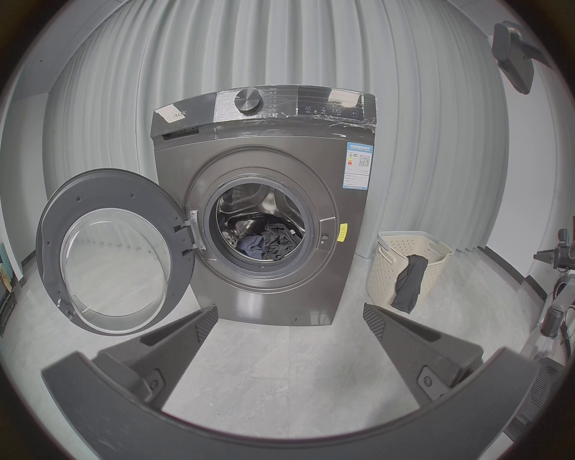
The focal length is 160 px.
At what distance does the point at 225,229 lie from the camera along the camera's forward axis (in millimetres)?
744

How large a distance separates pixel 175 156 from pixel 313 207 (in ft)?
1.285

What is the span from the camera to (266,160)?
1.143ft

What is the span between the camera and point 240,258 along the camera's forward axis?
1.768 feet

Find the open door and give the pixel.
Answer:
[114,251]

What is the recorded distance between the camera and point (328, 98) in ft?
0.891

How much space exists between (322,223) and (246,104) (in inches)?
13.30

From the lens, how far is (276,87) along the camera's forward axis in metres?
0.270

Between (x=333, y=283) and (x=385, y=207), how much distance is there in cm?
79.7

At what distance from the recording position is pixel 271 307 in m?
0.554

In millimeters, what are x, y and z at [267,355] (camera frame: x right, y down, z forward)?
(-79, 490, 502)

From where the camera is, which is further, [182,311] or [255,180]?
[182,311]

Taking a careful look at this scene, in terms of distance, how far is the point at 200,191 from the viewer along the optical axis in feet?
1.271

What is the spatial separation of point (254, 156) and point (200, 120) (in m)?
0.161

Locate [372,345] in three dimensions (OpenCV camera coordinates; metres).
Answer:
(0.362, 0.492, 0.513)

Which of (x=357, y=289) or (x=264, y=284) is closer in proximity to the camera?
(x=264, y=284)

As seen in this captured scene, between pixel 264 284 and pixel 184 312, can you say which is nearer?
pixel 264 284

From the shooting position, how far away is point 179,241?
1.228ft
